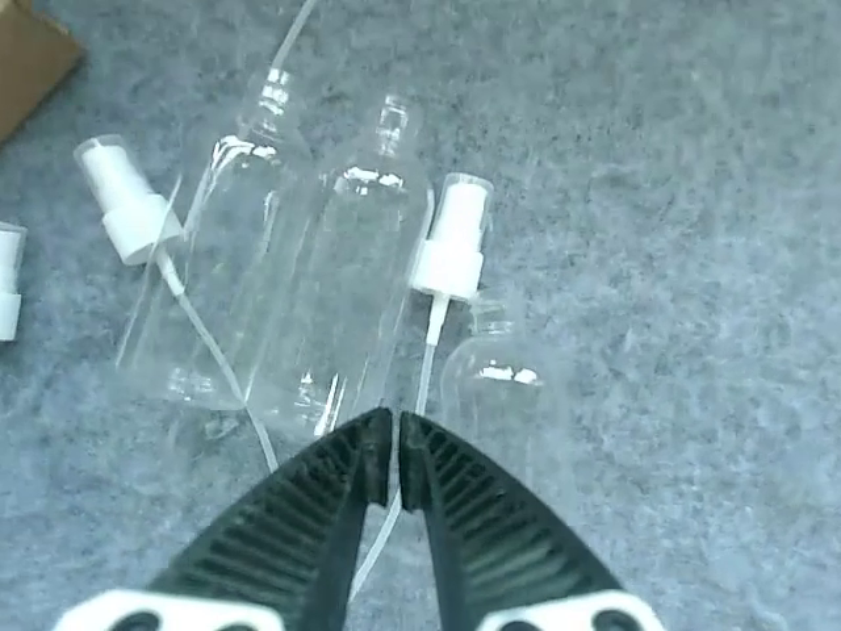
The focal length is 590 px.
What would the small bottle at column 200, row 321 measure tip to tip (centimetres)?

12.8 cm.

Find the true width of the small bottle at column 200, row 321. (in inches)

1.7 in.

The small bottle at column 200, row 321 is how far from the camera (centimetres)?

22.1 cm.

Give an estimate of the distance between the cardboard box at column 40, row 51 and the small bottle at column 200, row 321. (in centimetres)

10.5 cm.

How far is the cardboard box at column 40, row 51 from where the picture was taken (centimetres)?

20.1 cm.

